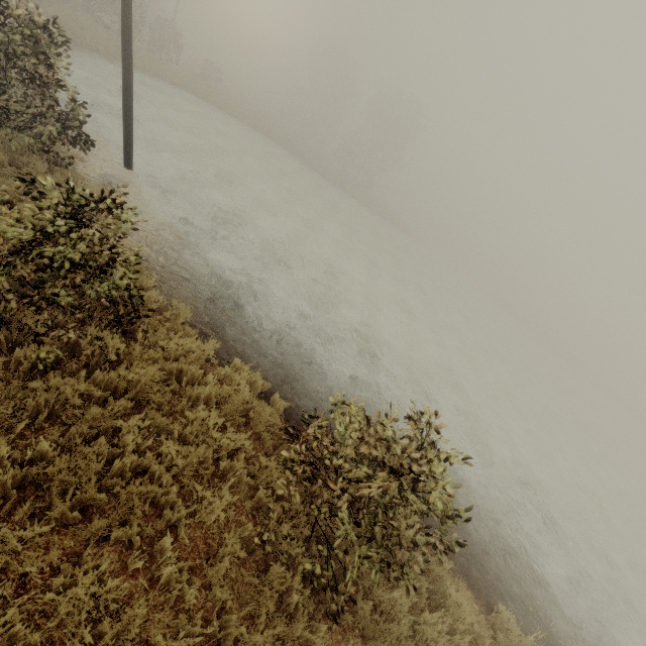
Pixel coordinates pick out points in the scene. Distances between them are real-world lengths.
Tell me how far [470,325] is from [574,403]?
1318 centimetres

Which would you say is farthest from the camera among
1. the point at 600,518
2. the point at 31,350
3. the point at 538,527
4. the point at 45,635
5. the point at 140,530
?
the point at 600,518

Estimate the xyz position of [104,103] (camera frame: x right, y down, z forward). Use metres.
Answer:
(-9.24, -9.29, 13.66)

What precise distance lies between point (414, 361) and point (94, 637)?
1187 centimetres

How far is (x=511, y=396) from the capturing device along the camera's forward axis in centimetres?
1859

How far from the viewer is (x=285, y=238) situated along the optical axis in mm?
14953

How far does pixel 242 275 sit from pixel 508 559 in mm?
9799

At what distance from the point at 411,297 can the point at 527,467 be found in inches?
476

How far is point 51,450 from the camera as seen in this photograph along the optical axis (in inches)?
150

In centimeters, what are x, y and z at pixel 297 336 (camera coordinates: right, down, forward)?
(-72, 38, 903)

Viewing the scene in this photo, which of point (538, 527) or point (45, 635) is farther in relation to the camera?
point (538, 527)

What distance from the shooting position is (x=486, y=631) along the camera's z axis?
5195mm

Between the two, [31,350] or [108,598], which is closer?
[108,598]

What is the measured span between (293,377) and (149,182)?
27.6 ft

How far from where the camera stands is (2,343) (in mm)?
4184

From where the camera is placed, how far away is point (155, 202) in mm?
9906

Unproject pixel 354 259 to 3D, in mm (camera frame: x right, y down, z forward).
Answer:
(1963, -3894, 19938)

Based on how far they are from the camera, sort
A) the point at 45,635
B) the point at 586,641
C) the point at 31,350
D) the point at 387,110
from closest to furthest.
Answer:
the point at 45,635, the point at 31,350, the point at 586,641, the point at 387,110

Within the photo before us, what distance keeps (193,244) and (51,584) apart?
314 inches

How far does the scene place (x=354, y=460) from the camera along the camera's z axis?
476cm

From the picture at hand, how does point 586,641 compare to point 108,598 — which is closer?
point 108,598

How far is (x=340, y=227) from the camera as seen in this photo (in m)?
24.5
